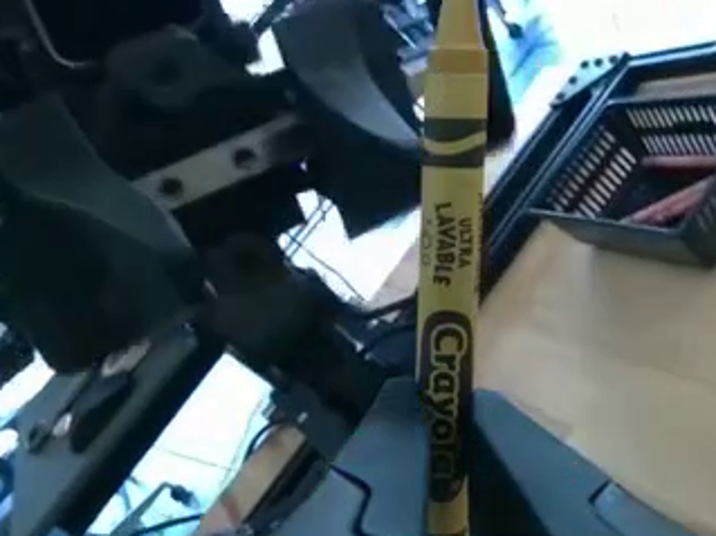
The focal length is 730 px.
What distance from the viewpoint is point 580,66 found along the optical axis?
0.696 m

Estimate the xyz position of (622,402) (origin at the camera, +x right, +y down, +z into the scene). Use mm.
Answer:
(158, 80, 423)

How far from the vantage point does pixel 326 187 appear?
0.183 meters

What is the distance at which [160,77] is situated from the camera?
0.613 ft

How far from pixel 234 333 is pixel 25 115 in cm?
39.1

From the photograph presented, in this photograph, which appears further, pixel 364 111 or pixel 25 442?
pixel 25 442

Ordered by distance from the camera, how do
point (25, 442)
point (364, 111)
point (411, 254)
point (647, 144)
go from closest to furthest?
point (364, 111) < point (647, 144) < point (411, 254) < point (25, 442)

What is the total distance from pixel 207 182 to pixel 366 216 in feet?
0.155

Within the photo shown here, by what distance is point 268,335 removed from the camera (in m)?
0.543

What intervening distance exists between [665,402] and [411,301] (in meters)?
0.286

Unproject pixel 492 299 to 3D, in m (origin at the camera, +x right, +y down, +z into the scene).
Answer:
(0.112, 0.026, 0.599)

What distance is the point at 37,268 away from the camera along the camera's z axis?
16.2 centimetres

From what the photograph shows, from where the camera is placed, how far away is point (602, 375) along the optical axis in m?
0.449

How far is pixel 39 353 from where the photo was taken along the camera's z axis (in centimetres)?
16.8

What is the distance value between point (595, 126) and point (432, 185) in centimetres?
50.3

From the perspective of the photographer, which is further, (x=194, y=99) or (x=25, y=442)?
(x=25, y=442)

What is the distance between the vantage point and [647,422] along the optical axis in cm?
40.0
